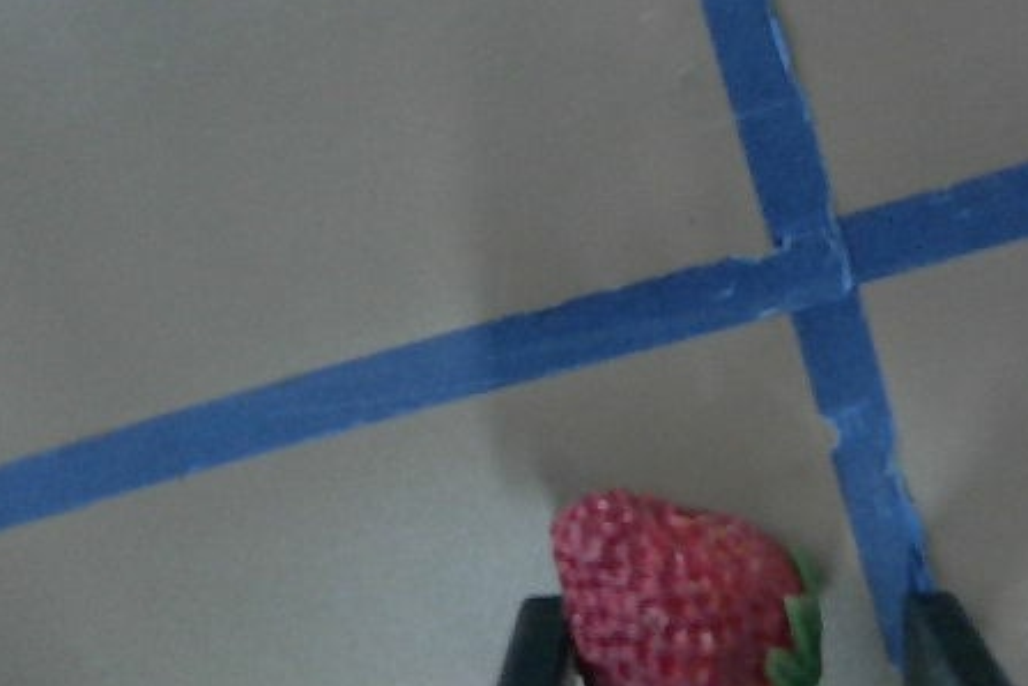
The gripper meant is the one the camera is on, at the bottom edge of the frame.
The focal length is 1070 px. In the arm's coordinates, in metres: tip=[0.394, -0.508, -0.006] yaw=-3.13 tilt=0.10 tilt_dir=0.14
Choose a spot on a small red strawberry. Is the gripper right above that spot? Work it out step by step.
Small red strawberry: at (691, 611)
Spot straight below the gripper: (737, 655)
Error right in the image ≈ -0.005 m
Error up in the image ≈ 0.018 m
Image right, in the arm's axes = (cos(yaw), sin(yaw)) = (cos(-3.13), sin(-3.13)) = (-1.000, -0.012)
Image up, in the arm's axes = (-sin(yaw), cos(yaw)) = (0.012, -1.000)
Move = error right · image right + error up · image up = -0.005 · (-1.000, -0.012) + 0.018 · (0.012, -1.000) = (0.005, -0.018) m
Target = tip + move = (0.394, -0.508) + (0.005, -0.018) = (0.399, -0.526) m
Length of the move = √(0.005² + (-0.018)²) = 0.019 m
Lined up (within 0.02 m)? 0.019 < 0.02, so yes
